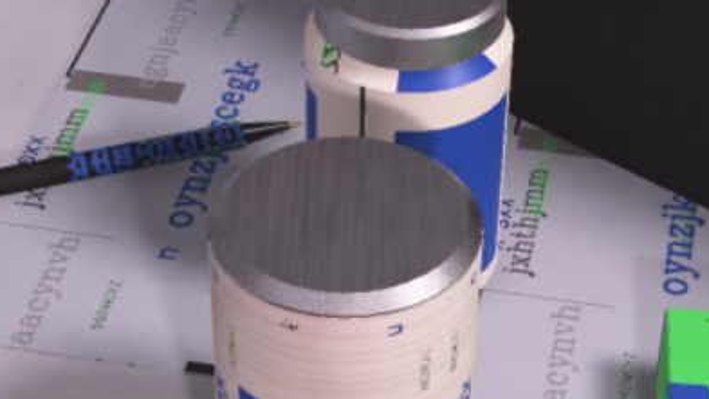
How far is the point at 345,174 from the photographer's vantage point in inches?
21.11

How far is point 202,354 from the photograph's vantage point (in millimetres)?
637

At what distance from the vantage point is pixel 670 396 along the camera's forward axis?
0.581 metres

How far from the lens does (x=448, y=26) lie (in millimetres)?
581

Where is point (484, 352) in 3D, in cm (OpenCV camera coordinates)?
(4.2, 5.0, 63.9)

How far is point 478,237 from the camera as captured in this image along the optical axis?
1.708 ft

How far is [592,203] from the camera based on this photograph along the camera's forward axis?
699 millimetres

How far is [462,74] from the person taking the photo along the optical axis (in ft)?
1.942

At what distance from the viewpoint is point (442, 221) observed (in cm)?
52.1

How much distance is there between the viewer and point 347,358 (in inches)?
19.96
